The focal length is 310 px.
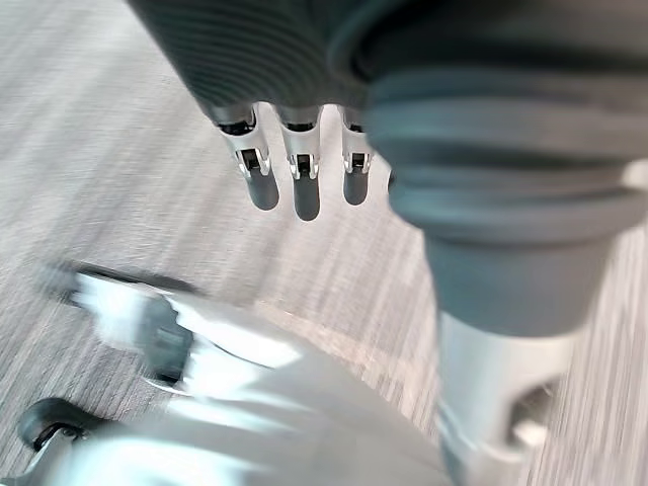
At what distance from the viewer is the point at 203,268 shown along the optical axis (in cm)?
47.6

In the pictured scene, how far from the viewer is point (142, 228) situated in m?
0.46

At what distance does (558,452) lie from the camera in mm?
702

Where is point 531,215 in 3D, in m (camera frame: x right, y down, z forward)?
(0.034, -0.006, 0.052)

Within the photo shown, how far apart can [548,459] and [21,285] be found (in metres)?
1.04

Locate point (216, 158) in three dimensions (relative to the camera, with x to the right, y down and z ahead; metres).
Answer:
(-0.193, -0.154, 0.505)

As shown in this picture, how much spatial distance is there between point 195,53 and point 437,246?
0.205 feet

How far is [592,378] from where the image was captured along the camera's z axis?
0.78 metres

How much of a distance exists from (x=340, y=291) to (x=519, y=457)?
0.42 m

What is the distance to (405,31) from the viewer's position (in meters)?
0.05

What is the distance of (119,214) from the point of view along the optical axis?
453mm

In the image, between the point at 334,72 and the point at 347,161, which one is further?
the point at 347,161

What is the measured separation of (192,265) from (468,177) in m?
0.48

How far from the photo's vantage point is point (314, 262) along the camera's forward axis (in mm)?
535

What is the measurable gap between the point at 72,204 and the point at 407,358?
1.962ft

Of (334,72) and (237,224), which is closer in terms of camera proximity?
(334,72)

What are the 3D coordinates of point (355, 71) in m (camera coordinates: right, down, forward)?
(0.005, -0.037, 0.063)

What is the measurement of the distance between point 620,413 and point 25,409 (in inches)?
50.10

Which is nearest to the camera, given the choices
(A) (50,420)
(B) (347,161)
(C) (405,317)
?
(B) (347,161)

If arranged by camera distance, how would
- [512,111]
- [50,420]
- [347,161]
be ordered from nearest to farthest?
[512,111] → [347,161] → [50,420]

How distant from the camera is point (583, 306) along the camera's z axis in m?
0.07

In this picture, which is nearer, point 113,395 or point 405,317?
point 113,395

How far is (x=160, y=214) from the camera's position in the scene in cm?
46.9
